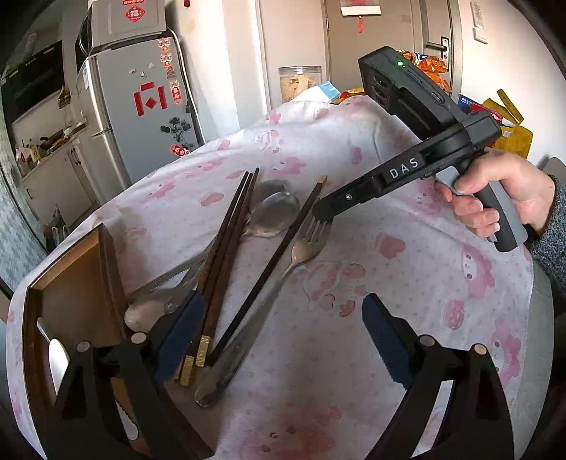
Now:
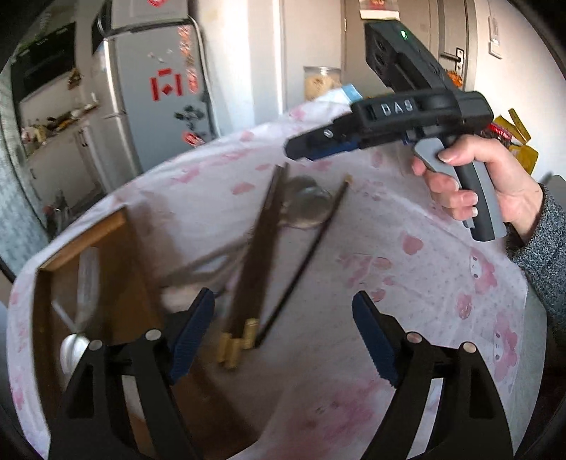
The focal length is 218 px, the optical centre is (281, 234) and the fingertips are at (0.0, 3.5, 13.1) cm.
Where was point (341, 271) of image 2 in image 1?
[306, 283]
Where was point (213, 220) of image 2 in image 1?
[181, 234]
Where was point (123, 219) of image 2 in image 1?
[99, 238]
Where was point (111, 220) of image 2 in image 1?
[90, 239]
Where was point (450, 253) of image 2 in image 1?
[438, 252]
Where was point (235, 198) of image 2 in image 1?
[204, 209]
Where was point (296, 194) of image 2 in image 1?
[261, 201]
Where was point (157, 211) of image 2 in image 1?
[131, 228]
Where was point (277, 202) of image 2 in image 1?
[244, 211]
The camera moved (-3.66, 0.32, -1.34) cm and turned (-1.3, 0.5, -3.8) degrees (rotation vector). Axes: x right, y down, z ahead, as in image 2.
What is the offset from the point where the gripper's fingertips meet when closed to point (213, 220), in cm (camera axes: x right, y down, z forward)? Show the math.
In image 1: (181, 234)
Lens distortion: too large to triangulate
Depth by eye ~ 23.1 cm
Right of the camera ~ -7.4 cm
Down from the camera ~ -1.5 cm
From the fingertips = (right, down, depth) - fingertips = (-7.4, -1.5, 23.1) - (0.0, 3.5, 13.1) = (-7.4, -5.0, 10.0) cm
Between the fingers? no
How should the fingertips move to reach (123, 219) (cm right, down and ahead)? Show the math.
In image 1: (99, 238)
Lens distortion: too large to triangulate
Depth by eye ~ 21.7 cm
Right of the camera ~ -19.5 cm
Down from the camera ~ -1.8 cm
From the fingertips = (right, down, depth) - fingertips = (-19.5, -1.8, 21.7) - (0.0, 3.5, 13.1) = (-19.5, -5.3, 8.6) cm
Between the fingers? no
